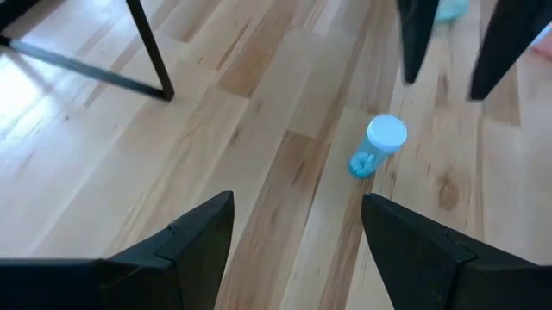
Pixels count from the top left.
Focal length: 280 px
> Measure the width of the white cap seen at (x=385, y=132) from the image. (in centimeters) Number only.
2.5
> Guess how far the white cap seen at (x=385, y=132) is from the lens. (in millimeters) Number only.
190
